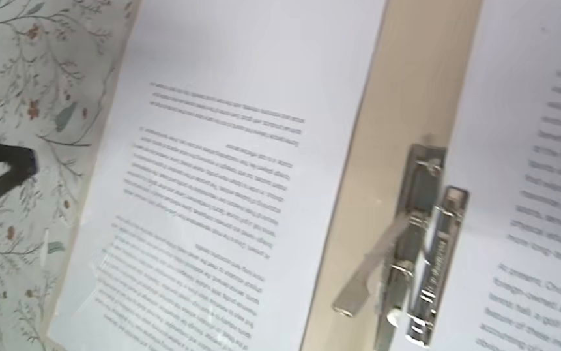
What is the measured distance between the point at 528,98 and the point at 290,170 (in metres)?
0.13

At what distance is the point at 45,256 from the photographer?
384 mm

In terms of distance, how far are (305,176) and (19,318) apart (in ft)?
0.96

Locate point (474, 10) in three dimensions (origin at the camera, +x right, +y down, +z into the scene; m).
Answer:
(0.097, -0.077, 0.207)

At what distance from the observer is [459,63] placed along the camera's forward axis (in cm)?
21.0

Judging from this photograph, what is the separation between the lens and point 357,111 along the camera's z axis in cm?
23.8

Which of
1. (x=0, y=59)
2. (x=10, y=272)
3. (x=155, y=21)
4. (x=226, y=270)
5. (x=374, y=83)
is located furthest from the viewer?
(x=0, y=59)

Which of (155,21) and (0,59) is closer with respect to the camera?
(155,21)

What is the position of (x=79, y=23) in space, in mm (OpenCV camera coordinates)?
(-174, -127, 397)

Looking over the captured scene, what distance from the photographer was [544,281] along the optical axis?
7.10 inches

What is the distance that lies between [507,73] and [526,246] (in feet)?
0.24

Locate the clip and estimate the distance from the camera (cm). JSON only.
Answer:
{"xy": [408, 252], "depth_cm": 21.3}

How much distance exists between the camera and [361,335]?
0.22m

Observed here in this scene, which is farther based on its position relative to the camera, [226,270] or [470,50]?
[226,270]

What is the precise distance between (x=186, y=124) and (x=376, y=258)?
0.537 ft

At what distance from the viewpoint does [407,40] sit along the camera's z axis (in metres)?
0.23

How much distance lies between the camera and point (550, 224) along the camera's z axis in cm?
18.1

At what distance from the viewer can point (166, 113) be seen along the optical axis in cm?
32.3
